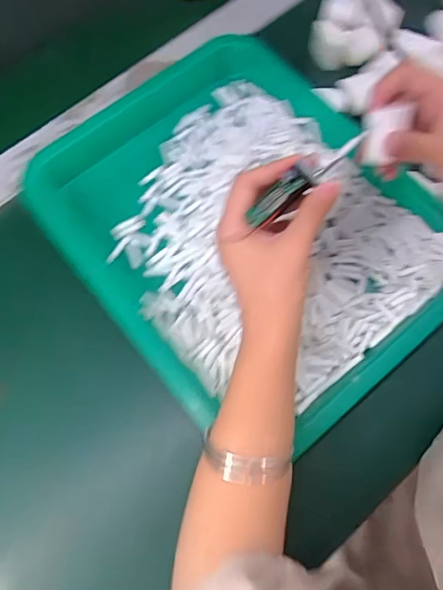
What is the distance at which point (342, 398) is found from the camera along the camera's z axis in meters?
0.34

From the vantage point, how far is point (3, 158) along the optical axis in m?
0.45

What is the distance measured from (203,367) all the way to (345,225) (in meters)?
0.17

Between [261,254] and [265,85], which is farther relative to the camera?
[265,85]

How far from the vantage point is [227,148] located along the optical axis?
43.5cm

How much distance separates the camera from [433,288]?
369 mm

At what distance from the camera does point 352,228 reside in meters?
0.40

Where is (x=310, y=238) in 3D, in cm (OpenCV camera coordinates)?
(5.6, -3.6, 29.4)

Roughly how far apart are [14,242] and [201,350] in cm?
43.4

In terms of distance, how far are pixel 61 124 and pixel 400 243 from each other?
0.34m

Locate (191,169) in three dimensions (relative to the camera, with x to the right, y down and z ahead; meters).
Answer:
(-0.027, -0.117, 0.432)

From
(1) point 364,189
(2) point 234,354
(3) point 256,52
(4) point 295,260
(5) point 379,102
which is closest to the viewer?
(4) point 295,260

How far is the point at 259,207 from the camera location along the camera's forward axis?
29.3 cm

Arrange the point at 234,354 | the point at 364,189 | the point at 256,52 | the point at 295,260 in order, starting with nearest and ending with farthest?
1. the point at 295,260
2. the point at 234,354
3. the point at 364,189
4. the point at 256,52

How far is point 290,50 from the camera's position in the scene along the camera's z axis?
45.8 cm

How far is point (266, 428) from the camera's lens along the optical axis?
0.29 meters

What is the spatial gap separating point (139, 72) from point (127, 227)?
7.04 inches

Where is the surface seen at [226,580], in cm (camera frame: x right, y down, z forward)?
(0.3, 15.9, 26.5)

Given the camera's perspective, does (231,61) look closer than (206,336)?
No

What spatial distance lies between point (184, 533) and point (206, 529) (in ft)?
0.05

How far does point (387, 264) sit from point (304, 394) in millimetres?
132

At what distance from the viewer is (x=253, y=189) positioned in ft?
1.00
